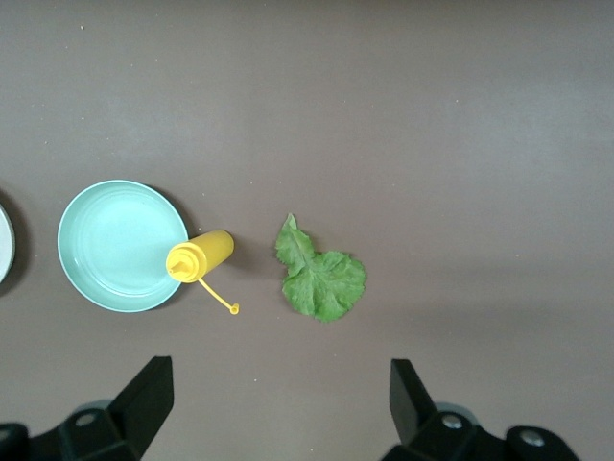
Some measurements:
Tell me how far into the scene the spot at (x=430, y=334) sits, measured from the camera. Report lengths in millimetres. 573 mm
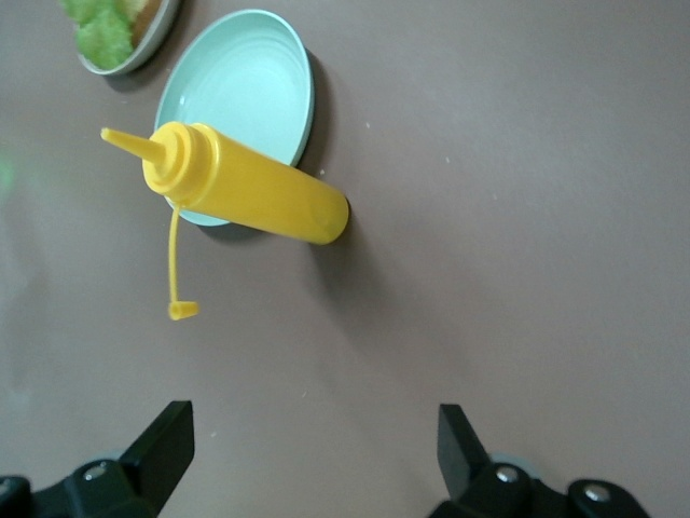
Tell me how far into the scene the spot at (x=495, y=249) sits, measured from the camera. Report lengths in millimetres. 268 mm
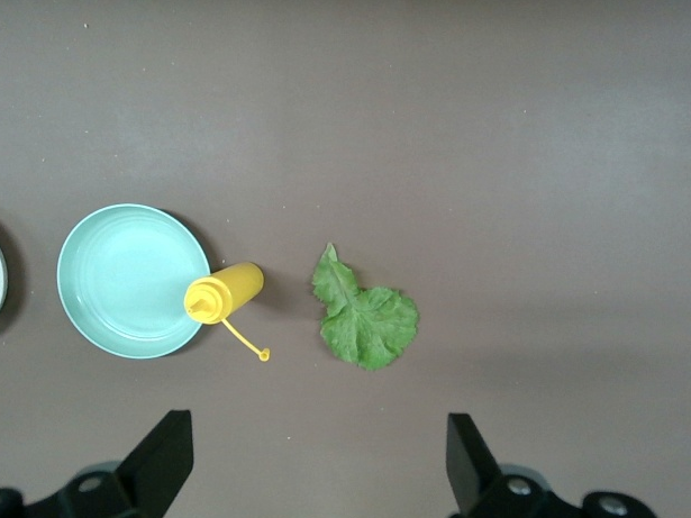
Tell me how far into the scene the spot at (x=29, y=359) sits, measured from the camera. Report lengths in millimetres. 597 mm
